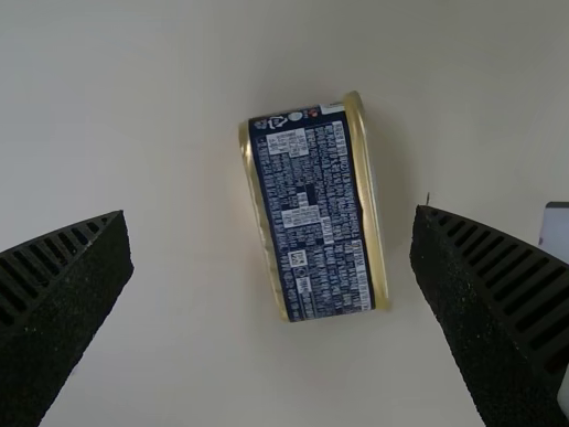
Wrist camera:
Query: Tell me the distance between the camera and the spot at (515, 232). Give it in cm. A rough figure will do.
Result: 24
Query: How far does the camera sit from the spot at (185, 312)? Give it in cm. A rough figure will do.
Result: 24
Query: How far is the spot at (395, 34) from where the picture was taken? Give it in cm. A rough figure will do.
Result: 21
Query: Figure out whether the spot at (453, 306) or the spot at (65, 143) is nearer the camera.
Result: spot at (453, 306)
